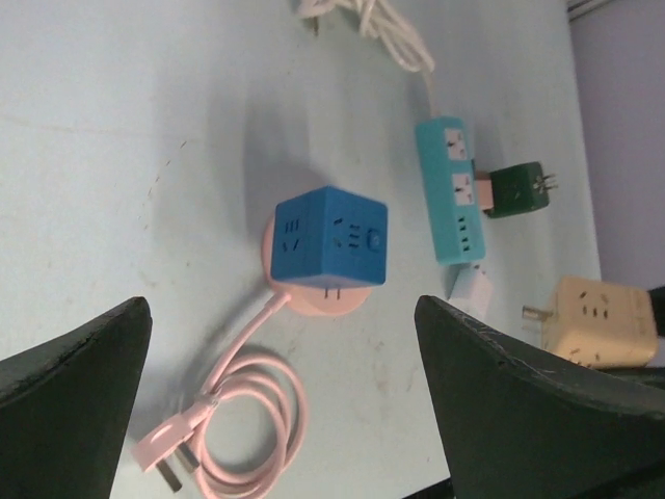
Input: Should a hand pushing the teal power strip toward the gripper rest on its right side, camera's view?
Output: Yes.
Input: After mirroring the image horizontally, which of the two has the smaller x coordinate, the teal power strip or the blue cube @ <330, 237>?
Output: The teal power strip.
